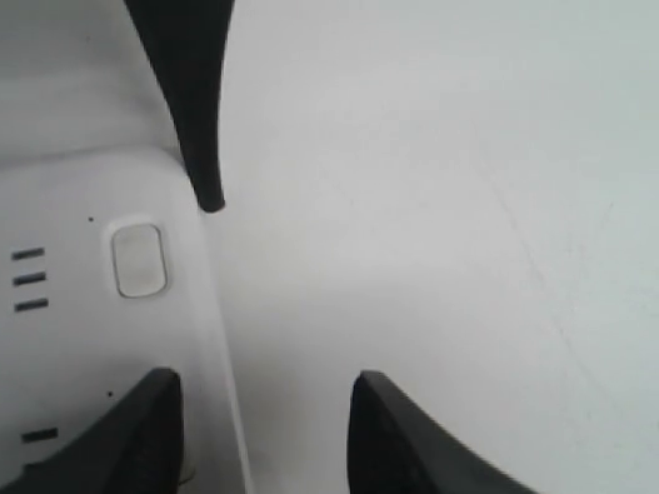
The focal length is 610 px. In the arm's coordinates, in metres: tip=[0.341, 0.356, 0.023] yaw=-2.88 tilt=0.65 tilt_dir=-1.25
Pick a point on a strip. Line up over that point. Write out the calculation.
Strip: pixel (31, 305)
Where the gripper would land: (266, 450)
Gap right in the image ≈ -0.052 m
Gap up in the image ≈ 0.029 m
Image right, in the arm's axes = (cos(yaw), sin(yaw)) = (cos(-2.88), sin(-2.88)) = (-0.966, -0.259)
Image up, in the arm's axes = (-sin(yaw), cos(yaw)) = (0.259, -0.966)
Move = gap right × image right + gap up × image up = -0.052 × (-0.966, -0.259) + 0.029 × (0.259, -0.966) = (0.058, -0.015) m
New position = tip + move = (0.341, 0.356) + (0.058, -0.015) = (0.399, 0.341) m
Length of the move = √(0.058² + (-0.015)²) = 0.060 m
Lined up to begin with (within 0.02 m)? 0.060 ≥ 0.02, so no
